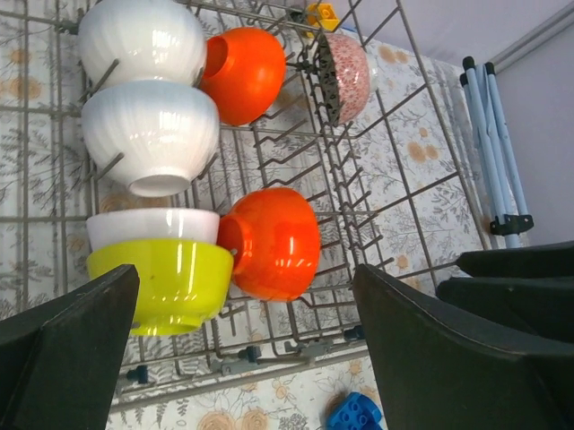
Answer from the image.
Operator: Is the hand placed to the right of the yellow-green bowl seen at 184,268?
Robot: yes
Operator: Toward the orange bowl seen at 245,67: must the white bowl seen at 142,31 shift left or right in the frame?
Robot: right
Operator: gripper goes 0.72 m forward, fingertips short of the orange bowl seen at 245,67?
Robot: no
